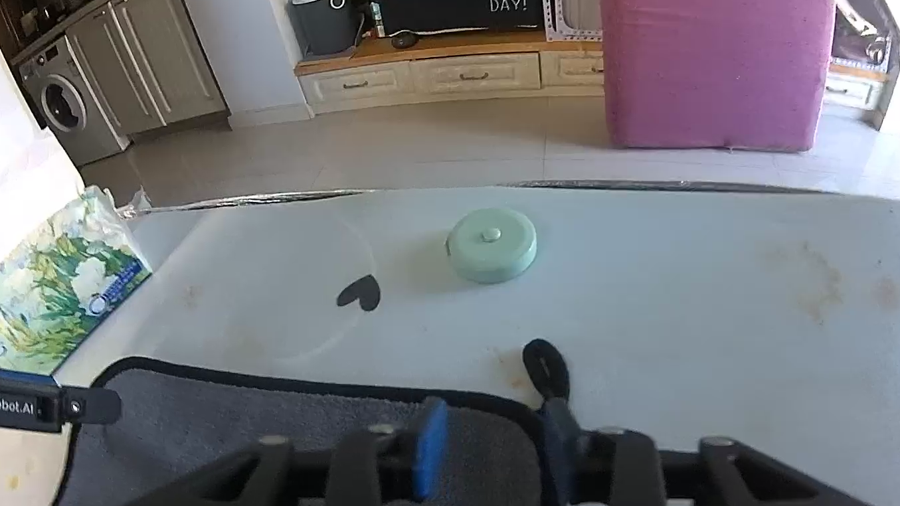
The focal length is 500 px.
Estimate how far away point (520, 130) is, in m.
1.67
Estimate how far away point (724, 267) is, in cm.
26.4
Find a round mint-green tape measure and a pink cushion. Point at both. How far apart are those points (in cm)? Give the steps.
Round mint-green tape measure: pixel (493, 248), depth ≈ 27.8 cm
Pink cushion: pixel (715, 39), depth ≈ 124.7 cm
Offset in the image plane ≈ 97.2 cm
Depth offset = 124.7 − 27.8 = 96.9 cm
Straight-line distance = √(offset in the image plane² + depth offset²) = √(97.2² + 96.9²) = 137.2 cm
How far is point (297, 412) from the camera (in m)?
0.23
